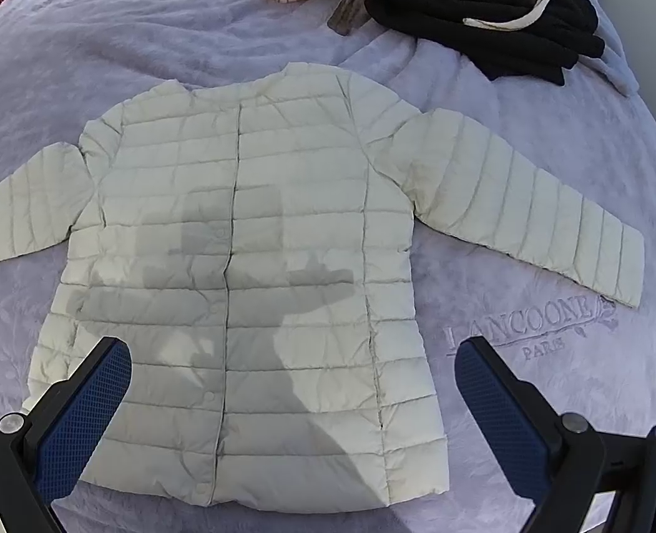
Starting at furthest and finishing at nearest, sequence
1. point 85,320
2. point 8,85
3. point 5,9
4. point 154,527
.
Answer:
1. point 5,9
2. point 8,85
3. point 85,320
4. point 154,527

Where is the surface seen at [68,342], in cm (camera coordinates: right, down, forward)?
(-25.9, 8.4, 31.8)

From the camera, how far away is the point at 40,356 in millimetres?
304

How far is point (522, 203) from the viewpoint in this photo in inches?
16.96

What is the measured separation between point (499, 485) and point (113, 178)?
54.9cm

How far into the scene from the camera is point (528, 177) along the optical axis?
1.447ft

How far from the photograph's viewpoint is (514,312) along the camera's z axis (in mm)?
396

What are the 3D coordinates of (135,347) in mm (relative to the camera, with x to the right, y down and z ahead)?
(-183, 83, 331)

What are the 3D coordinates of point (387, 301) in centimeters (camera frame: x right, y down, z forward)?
(5.8, 3.4, 37.1)

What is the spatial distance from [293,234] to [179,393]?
195 millimetres

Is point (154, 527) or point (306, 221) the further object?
point (306, 221)

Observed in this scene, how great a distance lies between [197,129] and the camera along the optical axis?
1.492 feet

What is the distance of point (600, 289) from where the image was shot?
0.390m

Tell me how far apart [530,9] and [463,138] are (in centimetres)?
36.3

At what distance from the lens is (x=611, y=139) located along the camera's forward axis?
0.502 m

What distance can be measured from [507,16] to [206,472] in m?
0.770

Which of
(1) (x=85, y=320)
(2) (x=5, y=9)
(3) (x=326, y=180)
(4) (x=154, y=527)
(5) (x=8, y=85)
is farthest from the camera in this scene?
(2) (x=5, y=9)

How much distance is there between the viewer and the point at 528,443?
0.245 ft

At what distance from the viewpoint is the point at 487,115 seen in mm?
507

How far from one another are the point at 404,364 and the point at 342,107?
32.5cm

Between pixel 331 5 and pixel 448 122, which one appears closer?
pixel 448 122

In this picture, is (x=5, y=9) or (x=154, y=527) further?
(x=5, y=9)

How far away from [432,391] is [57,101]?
2.422 ft
